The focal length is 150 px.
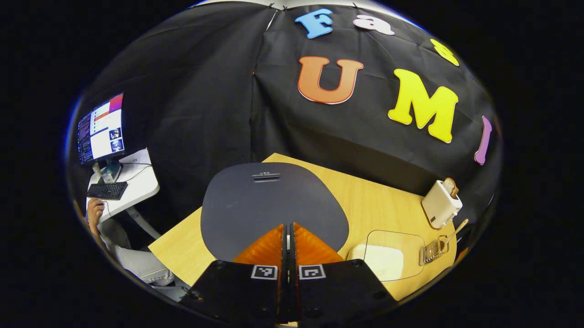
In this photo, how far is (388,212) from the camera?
1.390ft

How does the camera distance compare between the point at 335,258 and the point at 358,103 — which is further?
the point at 358,103

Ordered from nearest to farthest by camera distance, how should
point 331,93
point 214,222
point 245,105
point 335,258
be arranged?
point 335,258
point 214,222
point 331,93
point 245,105

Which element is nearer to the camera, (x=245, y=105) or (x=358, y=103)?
(x=358, y=103)

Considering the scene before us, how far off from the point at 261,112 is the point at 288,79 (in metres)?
0.26

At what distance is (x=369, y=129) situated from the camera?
52.4 cm

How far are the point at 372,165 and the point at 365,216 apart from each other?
0.951 feet

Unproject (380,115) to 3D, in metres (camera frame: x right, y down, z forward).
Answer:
(0.367, -0.232, 0.476)

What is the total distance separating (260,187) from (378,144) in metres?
0.54

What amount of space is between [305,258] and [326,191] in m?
0.16

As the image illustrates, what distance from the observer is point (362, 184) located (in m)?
0.58

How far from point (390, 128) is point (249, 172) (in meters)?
0.56

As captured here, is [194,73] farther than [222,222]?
Yes

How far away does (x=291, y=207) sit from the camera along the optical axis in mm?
188

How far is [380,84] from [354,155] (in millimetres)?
385

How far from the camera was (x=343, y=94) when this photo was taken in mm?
527

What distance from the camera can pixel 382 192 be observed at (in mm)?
534

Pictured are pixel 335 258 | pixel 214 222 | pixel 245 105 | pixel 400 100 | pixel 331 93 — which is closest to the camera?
pixel 335 258

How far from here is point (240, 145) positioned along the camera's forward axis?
84.8 centimetres

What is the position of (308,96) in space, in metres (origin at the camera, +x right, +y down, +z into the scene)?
(0.079, -0.364, 0.598)

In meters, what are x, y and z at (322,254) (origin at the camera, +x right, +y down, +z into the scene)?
(0.022, 0.072, 0.083)

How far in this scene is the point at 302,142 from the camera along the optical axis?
705mm

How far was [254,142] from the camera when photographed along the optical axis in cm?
85.0
